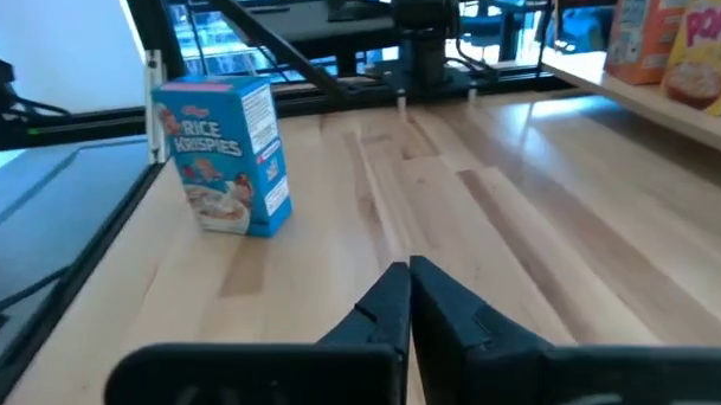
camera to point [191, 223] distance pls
349 mm

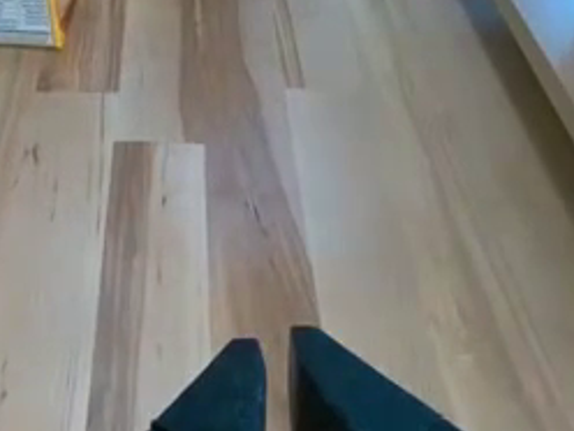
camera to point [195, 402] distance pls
79 mm

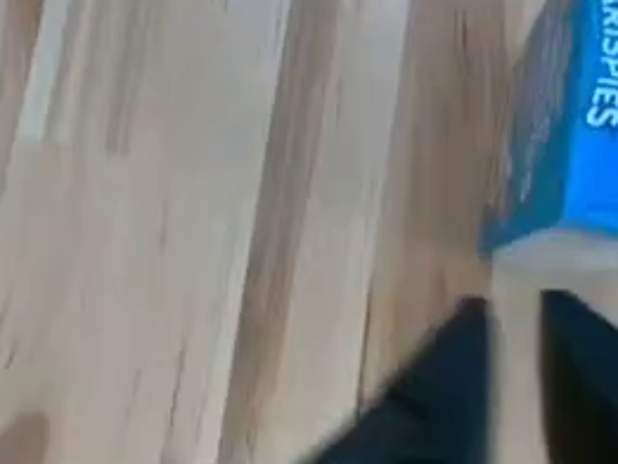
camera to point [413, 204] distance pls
281 mm

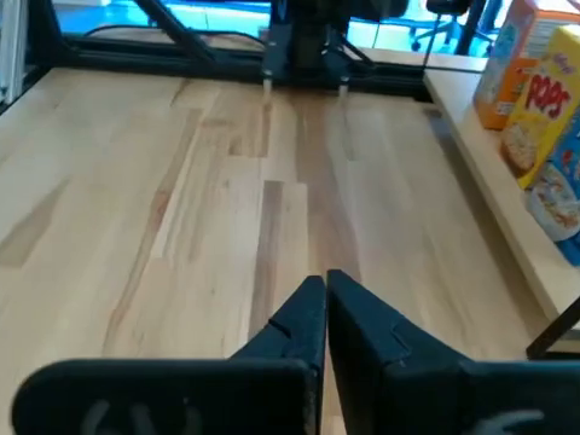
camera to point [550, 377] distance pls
35 mm

